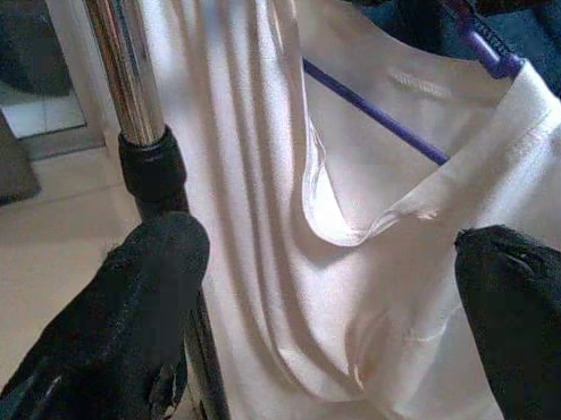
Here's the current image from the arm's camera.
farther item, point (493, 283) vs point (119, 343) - Point (493, 283).
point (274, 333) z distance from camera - 0.40 m.
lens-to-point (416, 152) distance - 0.30 m.
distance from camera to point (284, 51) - 0.28 m.
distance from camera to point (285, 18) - 0.28 m.
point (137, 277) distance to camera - 0.07 m.
